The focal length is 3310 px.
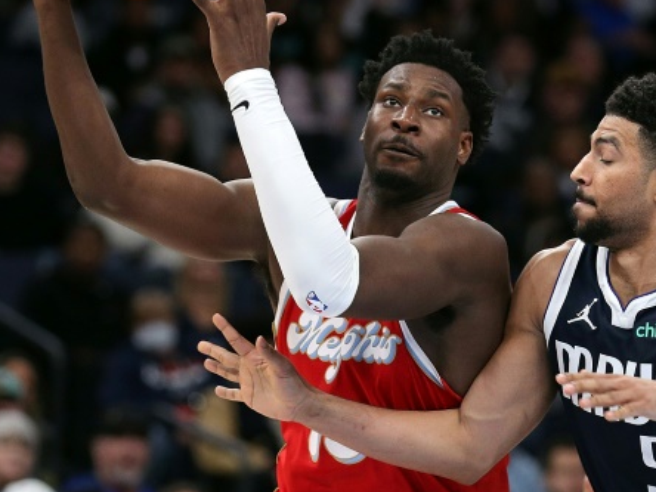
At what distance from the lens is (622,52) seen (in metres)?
29.0

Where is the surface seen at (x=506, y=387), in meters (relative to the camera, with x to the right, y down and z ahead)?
(0.46, 0.36, 8.48)

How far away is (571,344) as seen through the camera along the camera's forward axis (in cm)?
851

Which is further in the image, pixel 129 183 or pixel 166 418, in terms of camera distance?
pixel 166 418

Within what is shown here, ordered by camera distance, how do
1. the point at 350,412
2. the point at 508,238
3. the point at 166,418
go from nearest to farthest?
the point at 350,412 < the point at 166,418 < the point at 508,238

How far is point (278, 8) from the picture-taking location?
84.9 ft

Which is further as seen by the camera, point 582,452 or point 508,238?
point 508,238

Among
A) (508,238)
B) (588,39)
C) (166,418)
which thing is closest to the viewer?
(166,418)

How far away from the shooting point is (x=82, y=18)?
25.8 metres

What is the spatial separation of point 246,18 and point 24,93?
52.9 ft

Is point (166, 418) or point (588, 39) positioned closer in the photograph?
point (166, 418)

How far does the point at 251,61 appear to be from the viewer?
8.15 m

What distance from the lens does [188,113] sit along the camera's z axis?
23.8 m

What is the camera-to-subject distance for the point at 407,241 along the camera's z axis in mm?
8283

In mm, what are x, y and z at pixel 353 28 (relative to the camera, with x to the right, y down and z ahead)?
(213, -1792, 27282)

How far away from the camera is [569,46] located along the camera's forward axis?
27.8 meters

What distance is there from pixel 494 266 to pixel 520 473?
37.2ft

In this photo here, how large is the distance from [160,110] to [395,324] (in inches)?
548

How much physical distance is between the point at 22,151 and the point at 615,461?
555 inches

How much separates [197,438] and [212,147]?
4960 mm

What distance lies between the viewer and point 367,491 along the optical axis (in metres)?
8.61

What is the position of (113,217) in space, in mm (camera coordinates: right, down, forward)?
(-592, -77, 9113)

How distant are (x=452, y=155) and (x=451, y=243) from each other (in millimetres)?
537
